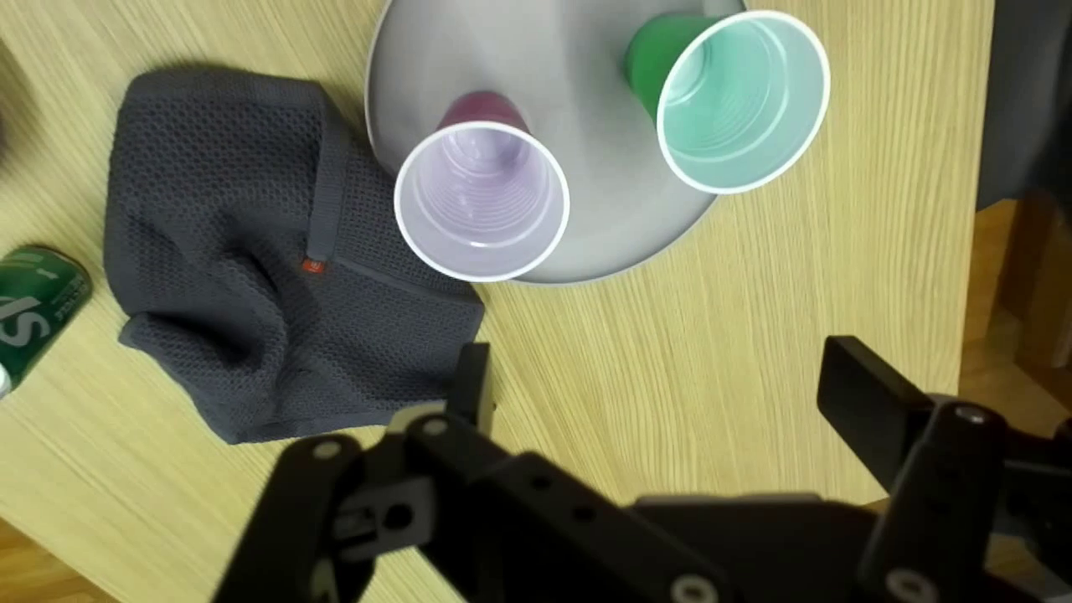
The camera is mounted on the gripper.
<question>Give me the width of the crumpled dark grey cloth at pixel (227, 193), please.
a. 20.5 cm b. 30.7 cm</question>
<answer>b. 30.7 cm</answer>
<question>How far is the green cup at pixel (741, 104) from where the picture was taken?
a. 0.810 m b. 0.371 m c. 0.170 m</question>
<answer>b. 0.371 m</answer>
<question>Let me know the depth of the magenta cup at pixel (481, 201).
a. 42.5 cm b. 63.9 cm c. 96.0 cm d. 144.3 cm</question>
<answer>a. 42.5 cm</answer>
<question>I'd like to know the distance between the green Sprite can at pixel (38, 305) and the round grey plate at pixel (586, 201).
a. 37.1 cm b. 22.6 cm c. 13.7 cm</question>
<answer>a. 37.1 cm</answer>
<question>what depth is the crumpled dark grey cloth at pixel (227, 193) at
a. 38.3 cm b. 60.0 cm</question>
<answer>a. 38.3 cm</answer>
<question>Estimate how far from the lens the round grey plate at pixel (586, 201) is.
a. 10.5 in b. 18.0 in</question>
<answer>b. 18.0 in</answer>
